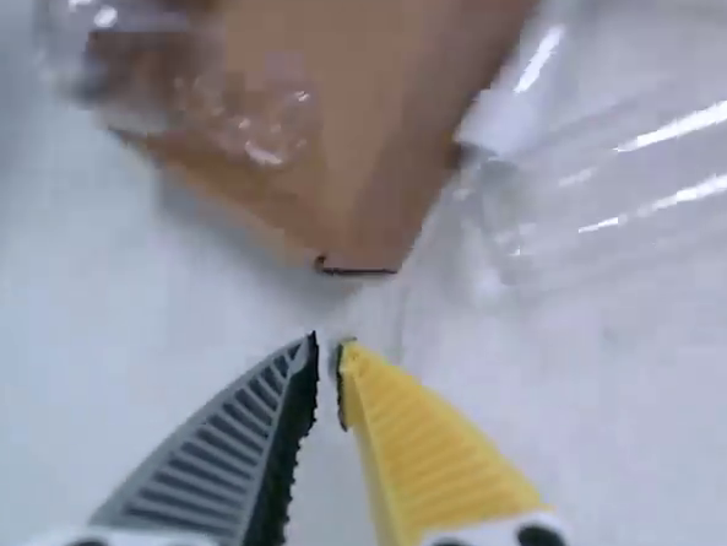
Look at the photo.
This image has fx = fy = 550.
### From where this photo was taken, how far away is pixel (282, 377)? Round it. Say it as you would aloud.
twelve centimetres

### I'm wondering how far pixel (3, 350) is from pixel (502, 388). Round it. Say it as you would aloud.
thirty-six centimetres

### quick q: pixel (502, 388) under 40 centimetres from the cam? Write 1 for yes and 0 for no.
1

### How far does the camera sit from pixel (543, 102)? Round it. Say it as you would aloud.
eighteen centimetres

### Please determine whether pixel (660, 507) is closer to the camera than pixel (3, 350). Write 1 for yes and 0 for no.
1

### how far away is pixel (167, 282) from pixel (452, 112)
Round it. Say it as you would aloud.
nineteen centimetres

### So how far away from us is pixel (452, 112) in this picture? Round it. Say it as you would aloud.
seventeen centimetres

